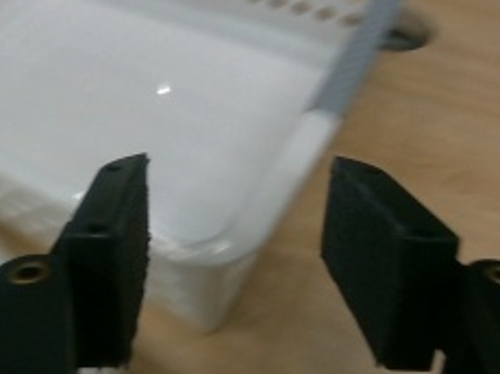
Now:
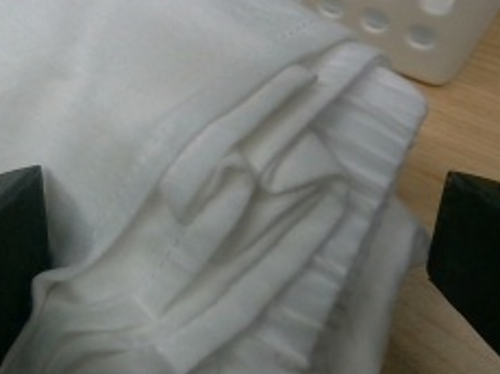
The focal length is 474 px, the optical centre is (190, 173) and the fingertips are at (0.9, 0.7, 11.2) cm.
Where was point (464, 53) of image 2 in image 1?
[217, 311]
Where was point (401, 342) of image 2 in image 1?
out of view
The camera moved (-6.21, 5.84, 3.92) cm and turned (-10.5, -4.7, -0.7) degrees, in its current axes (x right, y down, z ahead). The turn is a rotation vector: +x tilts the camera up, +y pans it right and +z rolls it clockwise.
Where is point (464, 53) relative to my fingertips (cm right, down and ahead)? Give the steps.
Same point in image 1: (217, 311)
Lens distortion: small
Without the rotation = (217, 311) rotated by (10.5, 4.7, 0.7) degrees = (254, 222)
Parallax in x = 254 - 464 = -210 px
Pixels from centre = 254 - 190 = 64 px
Depth = (focal length * move right - pixels from centre * move ahead) / parallax = (474 * (-6.21) - 64 * 3.92) / (-210) = (-2943.54 - 250.88) / (-210) = -3194.42 / (-210) = 15.2 cm
Right of the camera = (x - centre x) * depth / focal length = (464 - 190) * 15.2 / 474 = 8.8 cm
Down from the camera = (y - centre y) * depth / focal length = (53 - 173) * 15.2 / 474 = -3.8 cm
From the fingertips = (right, down, depth) - fingertips = (8.8, -3.8, 15.2) - (0.9, 0.7, 11.2) = (7.9, -4.5, 4.0) cm
Between the fingers? no
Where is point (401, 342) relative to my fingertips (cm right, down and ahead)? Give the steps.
Same point in image 1: out of view, so can't triangulate
Estimated depth: about 12.7 cm
Right of the camera = (x - centre x) * depth / focal length = (401 - 190) * 12.7 / 474 = 5.7 cm
Down from the camera = (y - centre y) * depth / focal length = (342 - 173) * 12.7 / 474 = 4.5 cm
From the fingertips = (right, down, depth) - fingertips = (5.7, 4.5, 12.7) - (0.9, 0.7, 11.2) = (4.8, 3.8, 1.5) cm
Between the fingers? no
